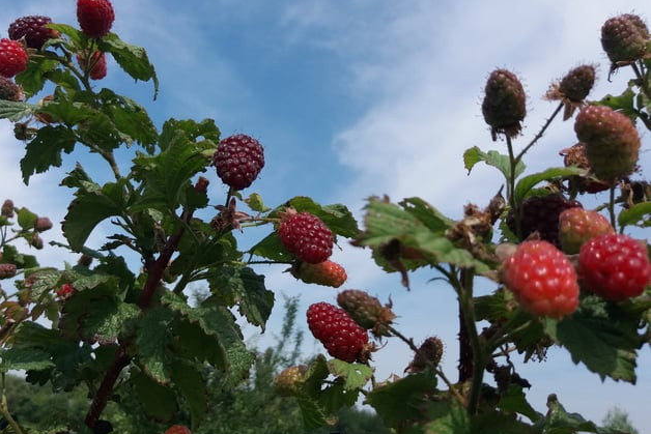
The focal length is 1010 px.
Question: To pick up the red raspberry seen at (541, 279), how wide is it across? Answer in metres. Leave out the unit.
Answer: 0.024

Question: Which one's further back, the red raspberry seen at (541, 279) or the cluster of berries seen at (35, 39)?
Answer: cluster of berries

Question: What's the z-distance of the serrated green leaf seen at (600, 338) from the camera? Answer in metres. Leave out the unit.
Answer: 0.388

